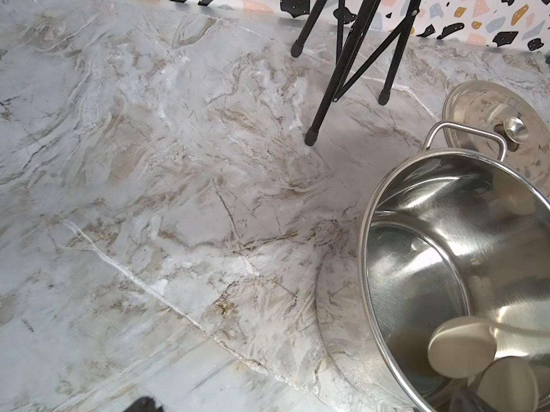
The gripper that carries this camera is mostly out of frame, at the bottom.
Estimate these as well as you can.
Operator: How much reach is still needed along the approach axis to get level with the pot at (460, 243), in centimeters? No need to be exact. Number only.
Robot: 33
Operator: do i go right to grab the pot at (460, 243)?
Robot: Yes
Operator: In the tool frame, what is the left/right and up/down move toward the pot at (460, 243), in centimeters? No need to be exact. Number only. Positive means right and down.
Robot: 23, 11
